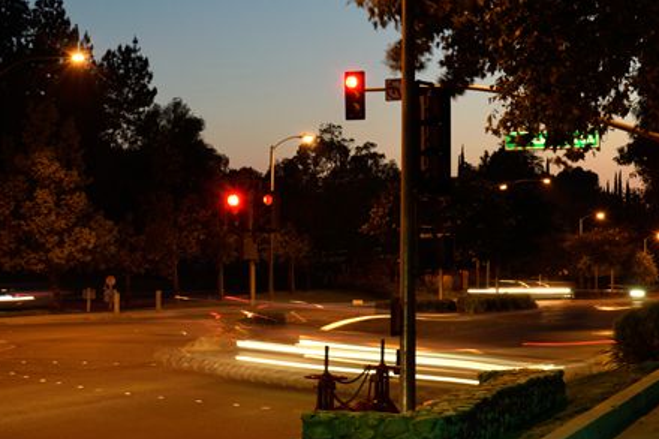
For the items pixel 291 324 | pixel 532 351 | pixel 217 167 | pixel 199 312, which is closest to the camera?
pixel 532 351

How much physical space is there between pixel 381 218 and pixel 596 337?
65.6 feet

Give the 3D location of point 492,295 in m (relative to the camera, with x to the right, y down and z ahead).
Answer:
(7.13, 3.35, 52.28)

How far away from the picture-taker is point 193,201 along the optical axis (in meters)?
65.1

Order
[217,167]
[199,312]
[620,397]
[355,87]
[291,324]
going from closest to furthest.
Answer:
1. [620,397]
2. [355,87]
3. [291,324]
4. [199,312]
5. [217,167]

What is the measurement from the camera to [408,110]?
41.5ft

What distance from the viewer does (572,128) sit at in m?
14.9

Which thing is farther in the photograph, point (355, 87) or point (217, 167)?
point (217, 167)

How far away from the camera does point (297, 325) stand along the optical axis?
1540 inches

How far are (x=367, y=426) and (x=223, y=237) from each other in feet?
189

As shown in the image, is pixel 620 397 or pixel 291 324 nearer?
pixel 620 397

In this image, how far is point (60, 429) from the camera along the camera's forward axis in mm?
15752

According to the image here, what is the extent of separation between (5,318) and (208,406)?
2592 centimetres

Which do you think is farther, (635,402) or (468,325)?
(468,325)

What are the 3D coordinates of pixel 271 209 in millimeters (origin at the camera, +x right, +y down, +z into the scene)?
(-1374, -250, 28214)

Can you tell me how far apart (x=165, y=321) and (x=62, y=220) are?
1173 cm

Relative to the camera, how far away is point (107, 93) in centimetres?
7910

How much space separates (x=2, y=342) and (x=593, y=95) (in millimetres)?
19983

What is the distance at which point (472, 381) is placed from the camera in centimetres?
2264

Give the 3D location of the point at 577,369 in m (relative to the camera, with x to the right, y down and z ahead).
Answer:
(5.08, 3.07, 24.47)

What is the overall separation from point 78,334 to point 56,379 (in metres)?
12.1

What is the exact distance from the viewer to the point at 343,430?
10490 mm

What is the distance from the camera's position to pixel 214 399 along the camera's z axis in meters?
19.4
